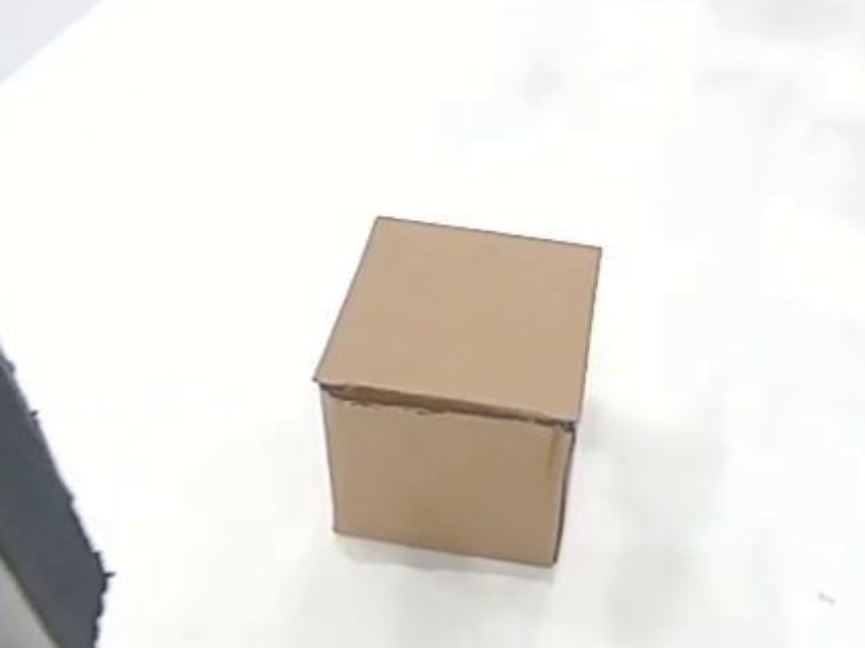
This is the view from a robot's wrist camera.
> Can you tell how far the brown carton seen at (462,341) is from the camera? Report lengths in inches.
12.0 inches
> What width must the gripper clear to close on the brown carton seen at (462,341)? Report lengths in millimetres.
80 millimetres
